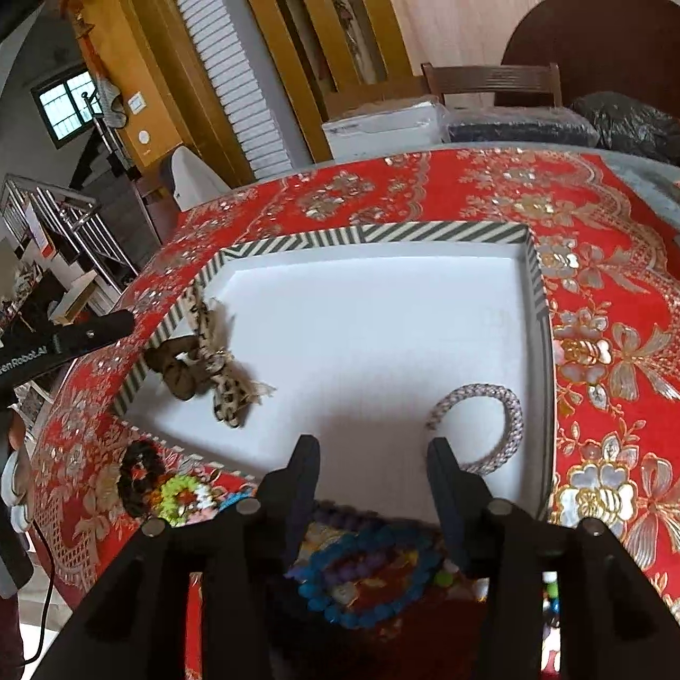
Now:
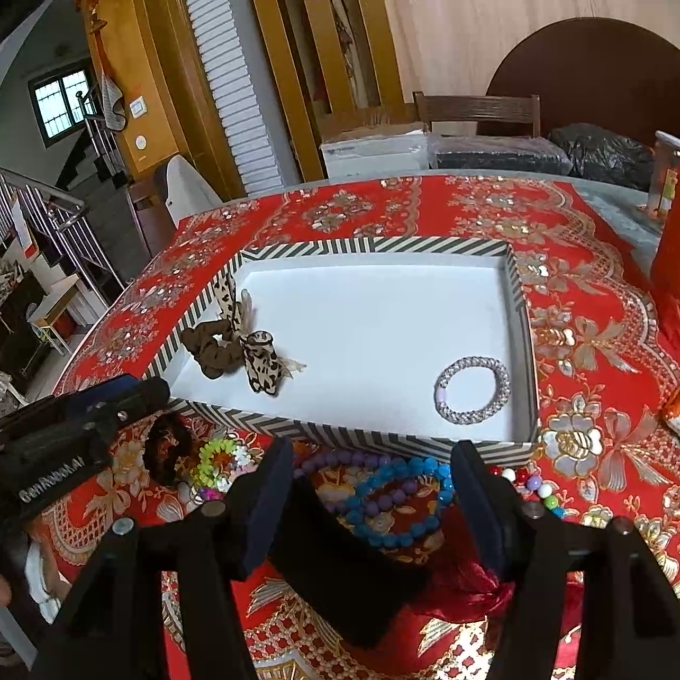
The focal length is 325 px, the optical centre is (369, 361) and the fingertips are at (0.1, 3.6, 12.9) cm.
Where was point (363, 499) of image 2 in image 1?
[319, 571]
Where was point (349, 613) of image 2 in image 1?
out of view
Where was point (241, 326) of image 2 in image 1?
[208, 342]
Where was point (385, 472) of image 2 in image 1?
[348, 541]
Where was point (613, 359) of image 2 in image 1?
[658, 383]
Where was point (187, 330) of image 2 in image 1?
[150, 350]
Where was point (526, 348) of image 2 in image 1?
[546, 373]
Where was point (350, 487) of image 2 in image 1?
[312, 547]
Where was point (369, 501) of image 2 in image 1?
[327, 572]
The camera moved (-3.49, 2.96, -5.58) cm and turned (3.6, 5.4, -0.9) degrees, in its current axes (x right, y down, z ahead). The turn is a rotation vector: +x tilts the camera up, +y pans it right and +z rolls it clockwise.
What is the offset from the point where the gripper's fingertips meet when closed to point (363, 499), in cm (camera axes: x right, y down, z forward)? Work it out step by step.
In image 1: (319, 571)
Lens distortion: too large to triangulate
Estimated depth ≈ 18.5 cm
Right of the camera ≈ -0.4 cm
Down from the camera ≈ 8.4 cm
Offset = (right, down, depth) - fingertips = (-0.4, 8.4, 18.5) - (0.1, 3.6, 12.9) = (-0.5, 4.8, 5.6) cm
Between the fingers? no
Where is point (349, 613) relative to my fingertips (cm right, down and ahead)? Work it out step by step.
In image 1: out of view, so can't triangulate
Estimated depth ≈ 13.8 cm
Right of the camera ≈ -1.1 cm
Down from the camera ≈ 13.8 cm
Offset = (right, down, depth) - fingertips = (-1.1, 13.8, 13.8) - (0.1, 3.6, 12.9) = (-1.2, 10.2, 0.9) cm
Between the fingers? no
